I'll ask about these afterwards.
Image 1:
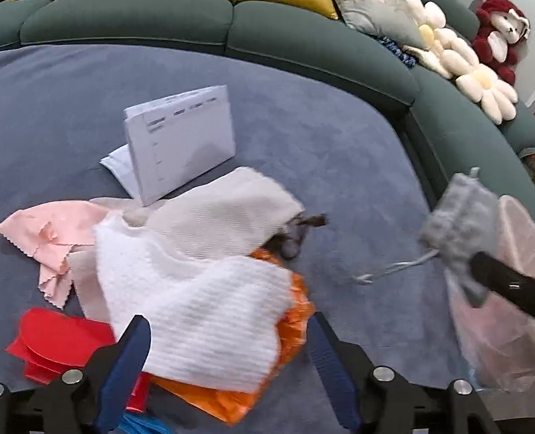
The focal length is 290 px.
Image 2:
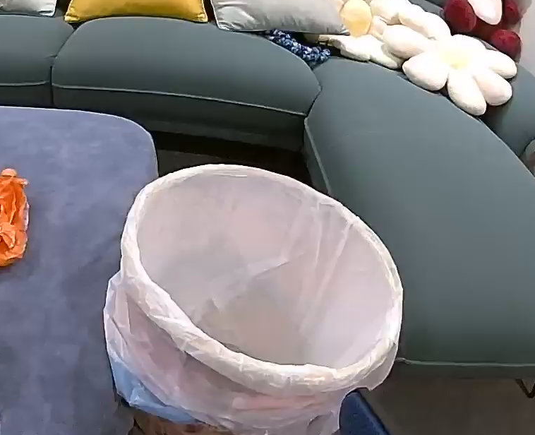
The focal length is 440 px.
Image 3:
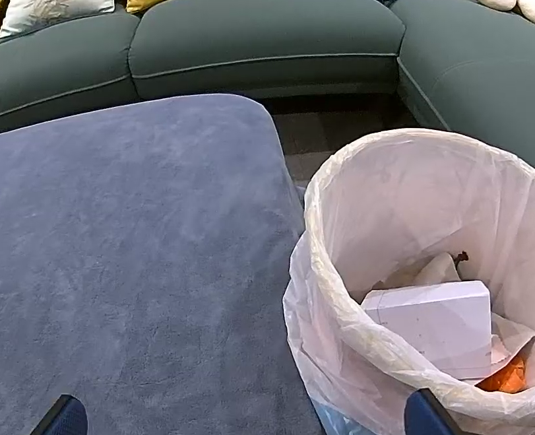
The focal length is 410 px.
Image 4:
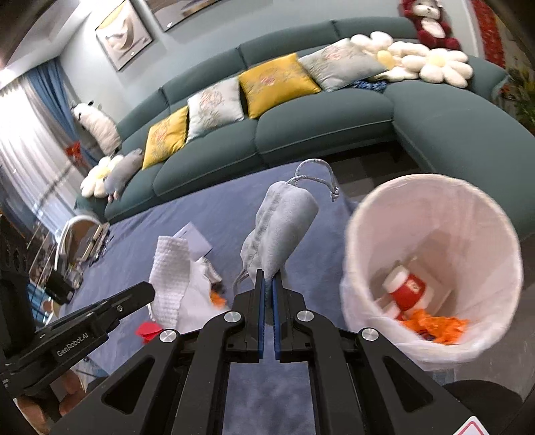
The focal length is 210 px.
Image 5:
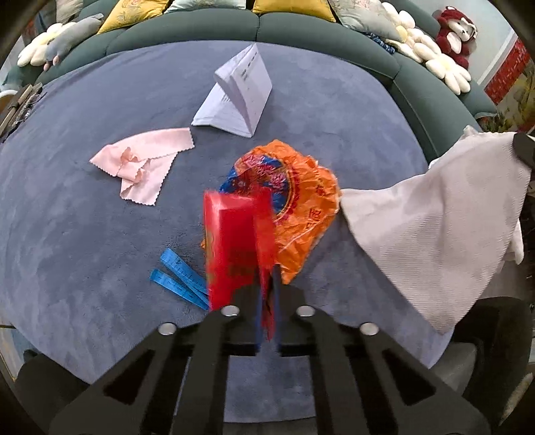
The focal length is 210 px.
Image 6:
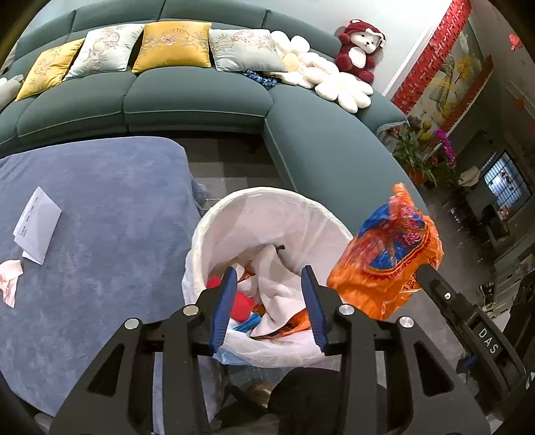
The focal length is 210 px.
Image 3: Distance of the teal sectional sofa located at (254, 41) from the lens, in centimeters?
around 93.1 centimetres
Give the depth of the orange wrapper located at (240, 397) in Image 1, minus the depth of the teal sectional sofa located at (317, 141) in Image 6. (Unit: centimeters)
-60.5 centimetres
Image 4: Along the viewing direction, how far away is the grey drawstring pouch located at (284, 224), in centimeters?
around 11.7 centimetres
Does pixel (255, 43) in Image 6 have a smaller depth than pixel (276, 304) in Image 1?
no
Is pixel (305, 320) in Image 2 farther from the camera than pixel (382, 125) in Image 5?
yes
